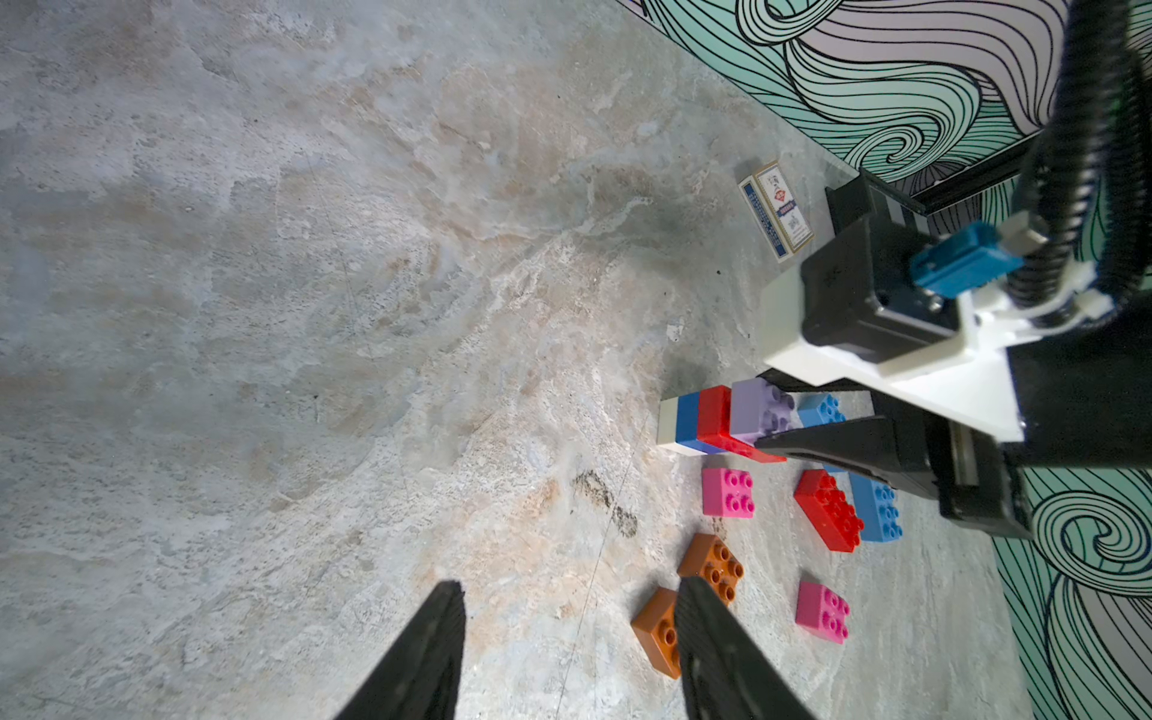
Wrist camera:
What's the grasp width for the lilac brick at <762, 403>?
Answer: Approximately 3.5 cm.
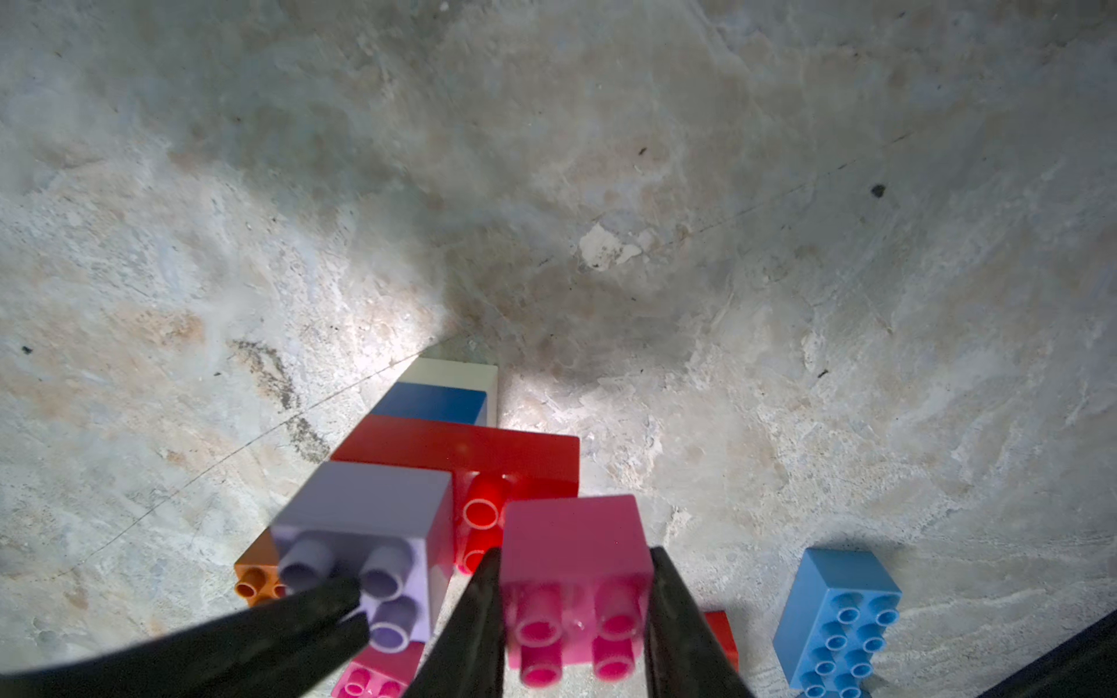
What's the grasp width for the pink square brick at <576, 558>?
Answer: Approximately 3.0 cm.
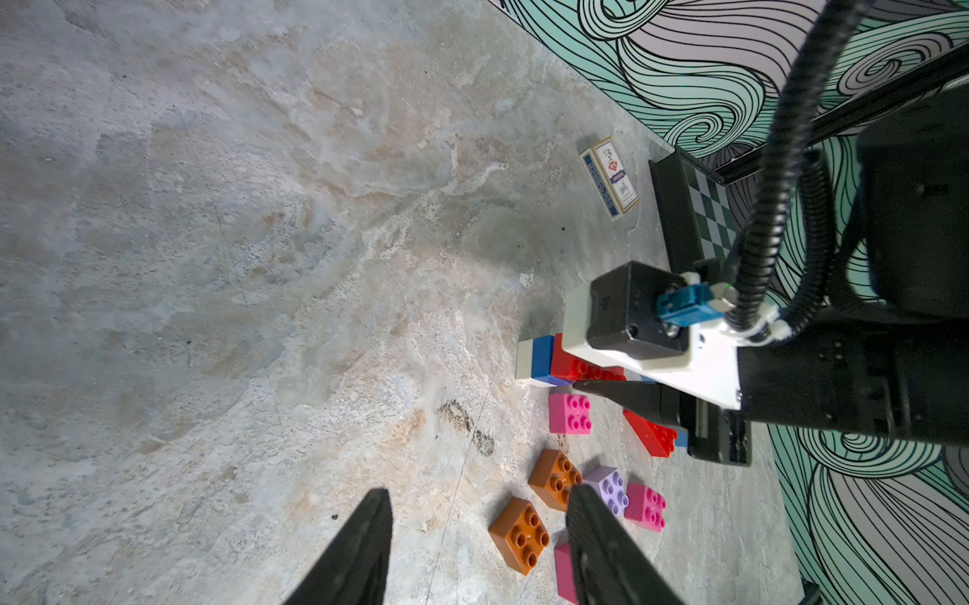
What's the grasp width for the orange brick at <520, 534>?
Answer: Approximately 3.8 cm.
